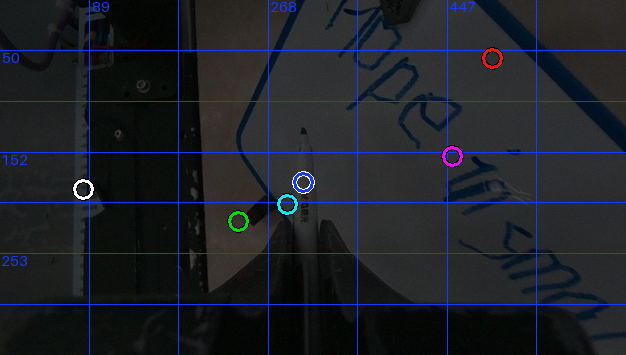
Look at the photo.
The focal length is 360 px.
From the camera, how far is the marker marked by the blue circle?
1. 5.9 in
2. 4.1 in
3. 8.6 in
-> 1. 5.9 in
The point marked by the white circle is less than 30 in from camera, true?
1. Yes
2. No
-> 1. Yes
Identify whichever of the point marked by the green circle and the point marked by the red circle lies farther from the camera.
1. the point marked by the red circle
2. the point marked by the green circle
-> 2. the point marked by the green circle
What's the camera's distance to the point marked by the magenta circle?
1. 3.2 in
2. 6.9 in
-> 2. 6.9 in
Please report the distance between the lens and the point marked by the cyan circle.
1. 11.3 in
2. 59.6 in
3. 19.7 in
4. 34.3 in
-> 1. 11.3 in
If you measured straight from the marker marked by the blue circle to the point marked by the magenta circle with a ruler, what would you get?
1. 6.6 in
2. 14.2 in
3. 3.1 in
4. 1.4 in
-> 3. 3.1 in
